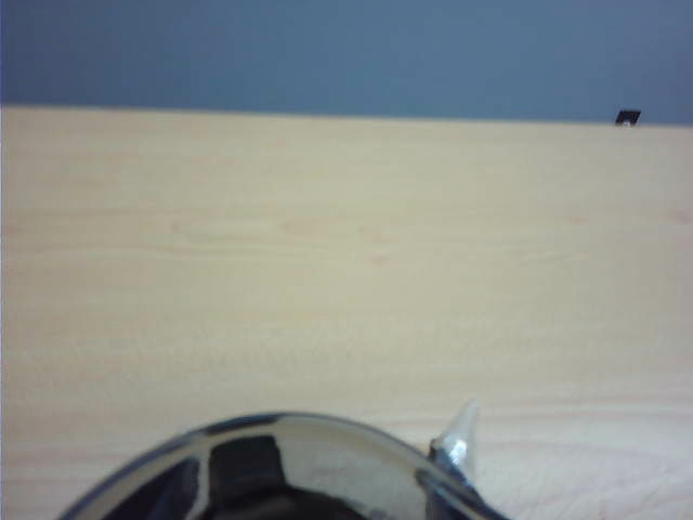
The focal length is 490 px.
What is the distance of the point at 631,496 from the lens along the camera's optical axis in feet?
0.61

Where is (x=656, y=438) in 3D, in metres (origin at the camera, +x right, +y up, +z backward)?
(0.128, -0.075, -0.209)

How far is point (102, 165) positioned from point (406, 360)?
0.25 metres

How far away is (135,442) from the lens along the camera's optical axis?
0.18 meters

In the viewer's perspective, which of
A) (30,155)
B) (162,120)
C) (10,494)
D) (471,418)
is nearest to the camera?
(10,494)

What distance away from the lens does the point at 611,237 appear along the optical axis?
336 mm

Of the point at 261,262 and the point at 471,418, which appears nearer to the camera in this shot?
the point at 471,418

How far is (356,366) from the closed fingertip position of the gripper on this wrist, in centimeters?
12.7

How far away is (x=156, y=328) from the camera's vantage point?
225 millimetres

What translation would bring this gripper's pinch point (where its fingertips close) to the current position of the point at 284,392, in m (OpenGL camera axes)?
(-0.021, -0.017, -0.110)

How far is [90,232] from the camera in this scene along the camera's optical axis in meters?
0.28

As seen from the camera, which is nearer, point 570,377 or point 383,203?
point 570,377

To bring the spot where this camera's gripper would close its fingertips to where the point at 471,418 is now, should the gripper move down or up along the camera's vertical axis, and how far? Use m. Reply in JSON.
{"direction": "down", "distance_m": 0.028}

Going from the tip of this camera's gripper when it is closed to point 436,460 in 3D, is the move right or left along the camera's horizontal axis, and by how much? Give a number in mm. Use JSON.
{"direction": "right", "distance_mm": 40}

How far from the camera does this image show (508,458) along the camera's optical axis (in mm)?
193

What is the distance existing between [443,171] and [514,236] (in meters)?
0.09

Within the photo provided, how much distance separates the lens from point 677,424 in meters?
0.22

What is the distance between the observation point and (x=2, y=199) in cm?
29.0

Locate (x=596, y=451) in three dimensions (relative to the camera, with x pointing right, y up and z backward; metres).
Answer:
(0.098, -0.077, -0.201)

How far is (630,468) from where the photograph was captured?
0.20m

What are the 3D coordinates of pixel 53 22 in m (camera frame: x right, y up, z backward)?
(-0.226, 0.179, -0.368)

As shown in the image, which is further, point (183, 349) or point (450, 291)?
point (450, 291)

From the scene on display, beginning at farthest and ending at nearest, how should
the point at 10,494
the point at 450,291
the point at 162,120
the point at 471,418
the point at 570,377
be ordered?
the point at 162,120
the point at 450,291
the point at 570,377
the point at 471,418
the point at 10,494

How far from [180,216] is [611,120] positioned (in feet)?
1.52

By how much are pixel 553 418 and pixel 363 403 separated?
0.08 m

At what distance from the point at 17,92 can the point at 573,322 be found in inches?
17.25

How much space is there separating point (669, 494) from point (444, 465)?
88mm
